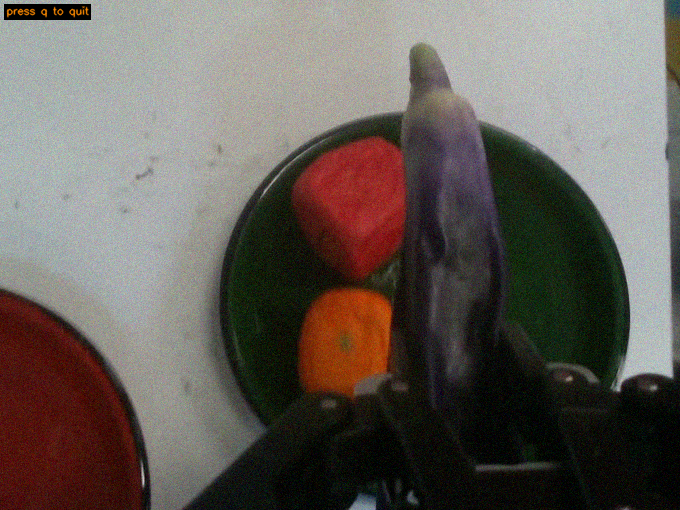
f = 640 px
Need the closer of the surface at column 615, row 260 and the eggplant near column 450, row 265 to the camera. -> the eggplant near column 450, row 265
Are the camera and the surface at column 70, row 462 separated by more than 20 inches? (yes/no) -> no
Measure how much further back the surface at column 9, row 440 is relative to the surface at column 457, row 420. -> 7.3 inches
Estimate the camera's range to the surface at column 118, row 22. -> 16.7 inches
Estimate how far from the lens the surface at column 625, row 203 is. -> 15.6 inches
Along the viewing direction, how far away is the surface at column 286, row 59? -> 16.5 inches
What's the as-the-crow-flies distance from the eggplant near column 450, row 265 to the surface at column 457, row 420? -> 1.5 inches
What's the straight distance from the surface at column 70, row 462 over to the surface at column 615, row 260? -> 12.3 inches
